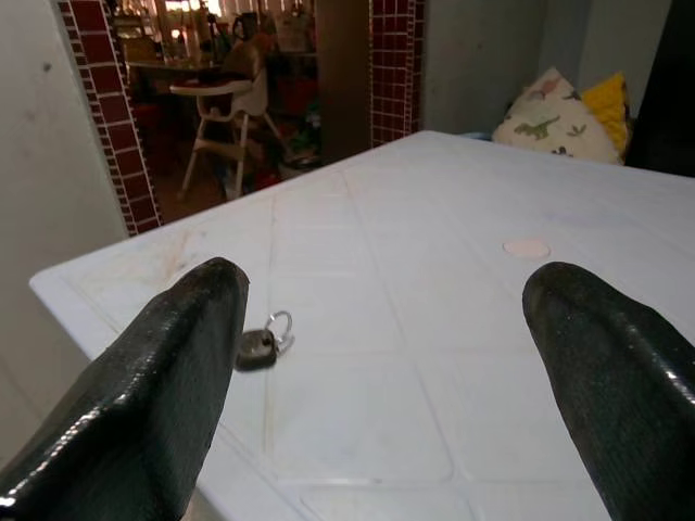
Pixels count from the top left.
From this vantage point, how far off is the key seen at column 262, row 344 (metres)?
0.342 m.
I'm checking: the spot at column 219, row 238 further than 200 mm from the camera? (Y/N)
Y.
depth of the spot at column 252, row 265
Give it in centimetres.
47.1 cm.
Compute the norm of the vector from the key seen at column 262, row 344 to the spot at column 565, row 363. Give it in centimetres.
28.3 cm.
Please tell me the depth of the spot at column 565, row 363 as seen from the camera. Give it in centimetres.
8.5 cm.
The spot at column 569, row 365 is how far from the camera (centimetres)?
8.4 cm.
